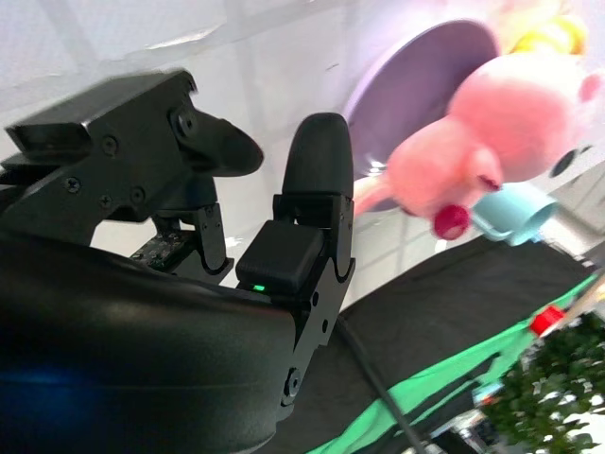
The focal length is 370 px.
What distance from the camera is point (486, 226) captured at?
1.611 ft

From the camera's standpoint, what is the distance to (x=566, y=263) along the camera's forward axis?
39.91 inches

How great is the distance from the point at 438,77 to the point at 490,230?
22.8cm

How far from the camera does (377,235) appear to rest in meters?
0.50

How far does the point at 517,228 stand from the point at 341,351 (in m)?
0.50

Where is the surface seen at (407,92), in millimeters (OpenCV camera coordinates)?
(97, -130, 351)

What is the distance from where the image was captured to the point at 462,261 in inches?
39.39

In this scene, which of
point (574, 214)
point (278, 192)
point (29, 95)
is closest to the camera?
point (29, 95)

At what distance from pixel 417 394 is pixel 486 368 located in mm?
330

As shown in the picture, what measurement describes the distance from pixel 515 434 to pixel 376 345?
11.369 ft

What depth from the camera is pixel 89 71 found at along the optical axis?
0.21 m

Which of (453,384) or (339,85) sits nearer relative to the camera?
(339,85)

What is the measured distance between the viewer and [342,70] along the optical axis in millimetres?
306

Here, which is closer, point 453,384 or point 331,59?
point 331,59

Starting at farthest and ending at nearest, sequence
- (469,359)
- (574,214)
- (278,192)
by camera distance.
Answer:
(574,214) > (469,359) > (278,192)

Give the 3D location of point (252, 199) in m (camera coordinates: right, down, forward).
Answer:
(-0.048, -0.028, 0.344)

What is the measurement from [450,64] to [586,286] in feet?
3.21

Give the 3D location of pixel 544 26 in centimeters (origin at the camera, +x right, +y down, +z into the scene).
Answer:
(24.5, -20.8, 37.6)

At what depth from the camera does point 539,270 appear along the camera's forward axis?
39.32 inches

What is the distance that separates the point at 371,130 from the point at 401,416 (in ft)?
1.99

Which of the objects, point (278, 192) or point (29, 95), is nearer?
point (29, 95)

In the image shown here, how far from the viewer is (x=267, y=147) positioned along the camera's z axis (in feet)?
1.03

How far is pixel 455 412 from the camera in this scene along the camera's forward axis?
1284 mm
